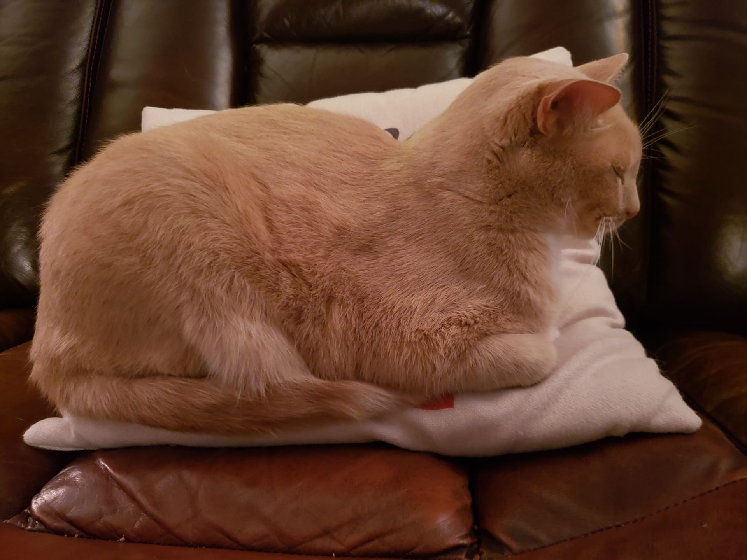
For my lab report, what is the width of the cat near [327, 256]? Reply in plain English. Edge to edge, the cat near [327, 256] spans 210 mm.
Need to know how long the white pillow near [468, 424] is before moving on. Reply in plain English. End to end, the white pillow near [468, 424] spans about 420 mm.
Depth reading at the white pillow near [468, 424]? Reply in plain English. The z-distance from the camera to the white pillow near [468, 424] is 391 mm.
